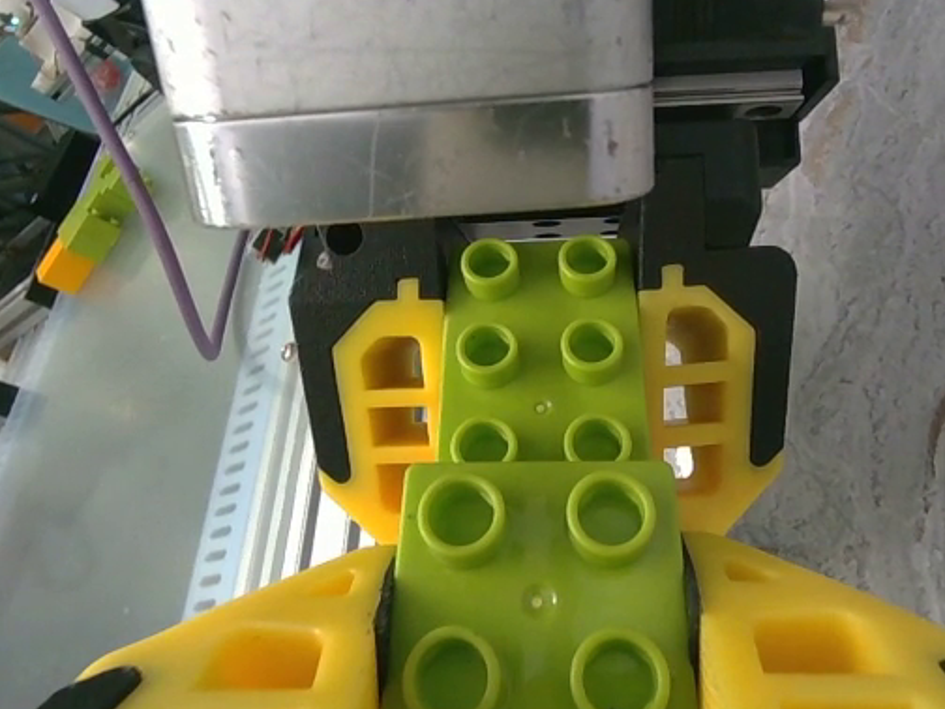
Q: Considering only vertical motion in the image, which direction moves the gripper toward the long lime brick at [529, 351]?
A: up
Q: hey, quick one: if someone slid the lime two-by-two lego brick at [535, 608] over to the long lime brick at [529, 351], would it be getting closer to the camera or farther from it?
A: farther
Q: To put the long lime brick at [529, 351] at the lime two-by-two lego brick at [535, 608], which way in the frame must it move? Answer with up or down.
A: down
